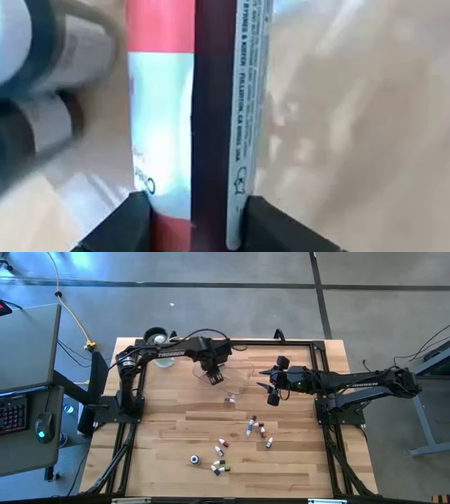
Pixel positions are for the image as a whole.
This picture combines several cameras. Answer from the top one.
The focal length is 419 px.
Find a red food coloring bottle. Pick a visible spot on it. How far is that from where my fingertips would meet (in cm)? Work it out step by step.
Where the fingertips would meet: at (205, 217), depth ≈ 11.0 cm
Red food coloring bottle: at (196, 103), depth ≈ 8.4 cm
Forward = object depth - fingertip depth = 8.4 - 11.0 = -2.6 cm
Right of the fingertips ≈ -0.4 cm
Down from the fingertips ≈ -2.7 cm
Total distance = √(forward² + right² + down²) = √((-2.6)² + (-0.4)² + (-2.7)²) = 3.8 cm
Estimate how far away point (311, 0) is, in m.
0.16
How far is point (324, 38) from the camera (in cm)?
16.6
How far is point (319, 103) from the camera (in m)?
0.17
